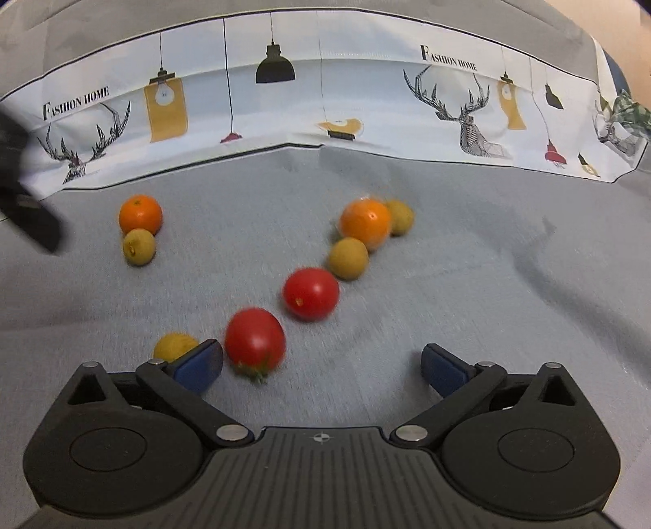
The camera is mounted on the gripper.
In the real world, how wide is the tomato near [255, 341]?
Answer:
2.9 centimeters
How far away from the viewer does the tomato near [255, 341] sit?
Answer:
12.7 centimeters
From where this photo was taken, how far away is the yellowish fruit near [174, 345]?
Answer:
12.2 centimeters
